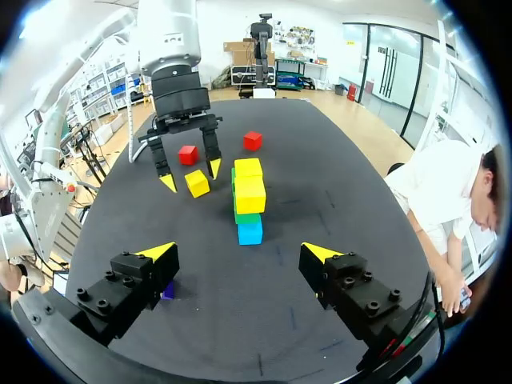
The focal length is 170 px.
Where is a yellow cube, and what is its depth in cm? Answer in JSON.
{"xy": [196, 180], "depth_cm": 26.8}
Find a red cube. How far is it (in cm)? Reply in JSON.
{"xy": [253, 140], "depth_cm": 35.5}
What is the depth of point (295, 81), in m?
3.191
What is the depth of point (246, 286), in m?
0.179
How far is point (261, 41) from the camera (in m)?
1.686
